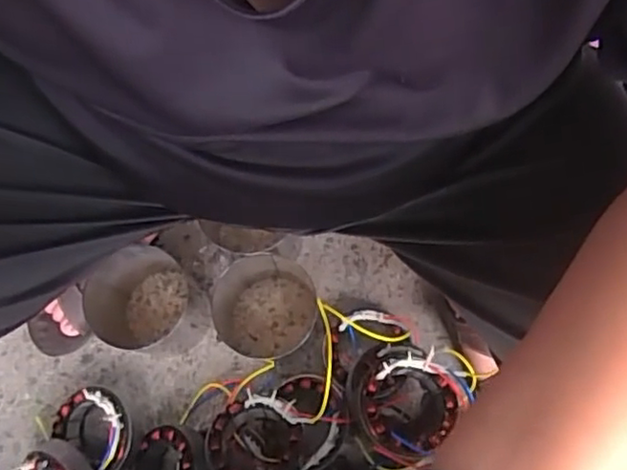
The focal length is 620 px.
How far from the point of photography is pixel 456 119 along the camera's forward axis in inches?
13.23

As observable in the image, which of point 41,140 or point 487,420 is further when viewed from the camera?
point 41,140

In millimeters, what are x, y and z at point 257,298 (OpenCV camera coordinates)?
(-78, 89, 862)

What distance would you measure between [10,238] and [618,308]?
1.357ft

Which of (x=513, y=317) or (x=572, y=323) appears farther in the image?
(x=513, y=317)

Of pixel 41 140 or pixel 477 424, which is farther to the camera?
pixel 41 140

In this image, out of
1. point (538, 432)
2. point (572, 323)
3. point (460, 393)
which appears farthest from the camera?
point (460, 393)

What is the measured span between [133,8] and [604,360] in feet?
0.840

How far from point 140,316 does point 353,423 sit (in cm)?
33.2

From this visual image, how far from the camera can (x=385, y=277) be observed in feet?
2.826

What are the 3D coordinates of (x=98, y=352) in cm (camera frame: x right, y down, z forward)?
(-29.4, 16.0, 84.7)

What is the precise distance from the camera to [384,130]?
0.351 meters

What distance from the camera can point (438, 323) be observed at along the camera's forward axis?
2.767 feet

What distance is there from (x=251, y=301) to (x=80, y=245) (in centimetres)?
37.7

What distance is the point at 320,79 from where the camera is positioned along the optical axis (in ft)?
1.100

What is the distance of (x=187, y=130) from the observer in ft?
1.109

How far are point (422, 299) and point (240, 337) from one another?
0.843 feet

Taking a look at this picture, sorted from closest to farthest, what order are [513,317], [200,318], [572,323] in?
[572,323] < [513,317] < [200,318]

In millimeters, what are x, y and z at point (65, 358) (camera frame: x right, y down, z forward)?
(-341, 170, 851)

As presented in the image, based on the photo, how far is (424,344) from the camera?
83.5 cm

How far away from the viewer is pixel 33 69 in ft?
1.143

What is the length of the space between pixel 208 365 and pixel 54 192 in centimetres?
40.9

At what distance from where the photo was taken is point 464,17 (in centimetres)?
27.5
